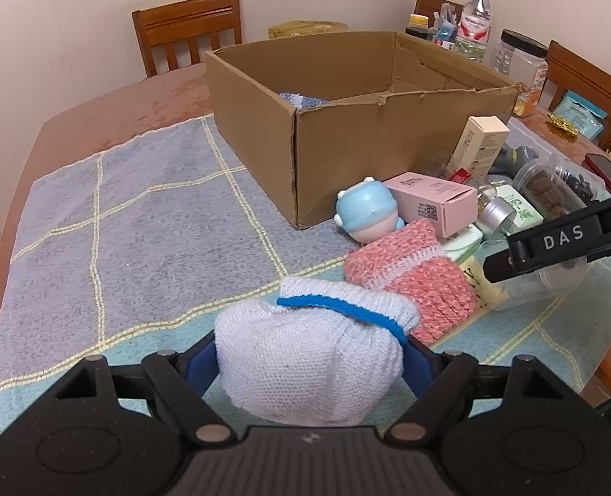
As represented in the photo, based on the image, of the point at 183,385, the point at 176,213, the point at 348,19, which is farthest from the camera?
the point at 348,19

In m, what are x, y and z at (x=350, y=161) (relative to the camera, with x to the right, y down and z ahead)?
(0.033, -0.064, 0.240)

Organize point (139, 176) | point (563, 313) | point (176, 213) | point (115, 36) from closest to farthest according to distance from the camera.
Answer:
1. point (563, 313)
2. point (176, 213)
3. point (139, 176)
4. point (115, 36)

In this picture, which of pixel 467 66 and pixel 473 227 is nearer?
pixel 473 227

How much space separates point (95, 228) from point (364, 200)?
0.815 ft

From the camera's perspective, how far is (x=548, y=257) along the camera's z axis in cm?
13.7

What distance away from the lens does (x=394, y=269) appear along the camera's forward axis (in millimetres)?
203

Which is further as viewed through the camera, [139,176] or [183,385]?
[139,176]

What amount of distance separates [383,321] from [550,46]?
1298 millimetres

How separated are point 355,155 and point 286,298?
14.5 cm

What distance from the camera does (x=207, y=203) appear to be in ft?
0.962

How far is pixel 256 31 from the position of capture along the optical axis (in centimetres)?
109.7

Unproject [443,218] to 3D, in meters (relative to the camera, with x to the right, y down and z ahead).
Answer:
(0.095, -0.021, 0.213)

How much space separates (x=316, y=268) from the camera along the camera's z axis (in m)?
0.247

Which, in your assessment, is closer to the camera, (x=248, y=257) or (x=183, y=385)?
(x=183, y=385)

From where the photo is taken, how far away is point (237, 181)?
31.6cm

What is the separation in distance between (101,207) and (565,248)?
383 millimetres

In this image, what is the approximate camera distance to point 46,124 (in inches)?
19.39

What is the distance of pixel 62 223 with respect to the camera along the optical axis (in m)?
0.281

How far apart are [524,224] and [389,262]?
6.08 inches

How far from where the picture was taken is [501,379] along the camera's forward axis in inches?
3.29

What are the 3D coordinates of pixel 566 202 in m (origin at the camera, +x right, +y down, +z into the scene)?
(0.260, -0.047, 0.254)

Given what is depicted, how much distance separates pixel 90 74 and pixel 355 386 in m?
1.295
